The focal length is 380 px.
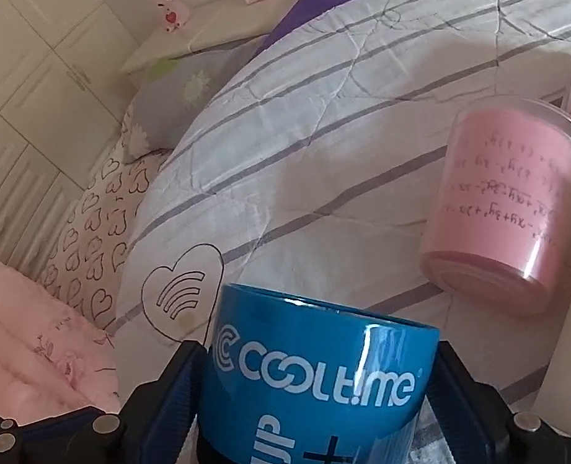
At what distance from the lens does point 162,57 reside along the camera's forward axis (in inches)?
49.72

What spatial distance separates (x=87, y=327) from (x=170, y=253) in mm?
578

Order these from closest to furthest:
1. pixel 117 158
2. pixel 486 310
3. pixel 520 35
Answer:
pixel 486 310
pixel 520 35
pixel 117 158

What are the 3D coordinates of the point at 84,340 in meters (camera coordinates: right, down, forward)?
(-0.395, 0.204, 0.649)

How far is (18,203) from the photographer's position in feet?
4.76

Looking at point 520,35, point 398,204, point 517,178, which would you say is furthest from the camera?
point 520,35

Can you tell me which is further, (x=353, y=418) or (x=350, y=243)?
(x=350, y=243)

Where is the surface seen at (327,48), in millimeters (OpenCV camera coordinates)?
(34, -163, 309)

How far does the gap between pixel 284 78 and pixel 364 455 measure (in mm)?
291

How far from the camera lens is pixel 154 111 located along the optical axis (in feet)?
3.76

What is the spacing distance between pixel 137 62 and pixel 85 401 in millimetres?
1320

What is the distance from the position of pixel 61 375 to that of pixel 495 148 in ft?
2.44

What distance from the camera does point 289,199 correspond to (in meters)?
0.23

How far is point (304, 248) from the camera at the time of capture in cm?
20.2

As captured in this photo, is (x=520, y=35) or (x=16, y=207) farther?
(x=16, y=207)

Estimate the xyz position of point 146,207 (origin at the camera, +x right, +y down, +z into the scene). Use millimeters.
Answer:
(-112, -20, 294)

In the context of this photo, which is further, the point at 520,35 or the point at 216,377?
the point at 520,35

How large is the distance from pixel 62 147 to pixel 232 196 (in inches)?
69.21

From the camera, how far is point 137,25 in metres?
1.67

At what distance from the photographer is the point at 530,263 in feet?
0.34

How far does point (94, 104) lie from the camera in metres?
1.69

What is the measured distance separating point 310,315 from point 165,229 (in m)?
0.20

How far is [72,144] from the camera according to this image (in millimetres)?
1640
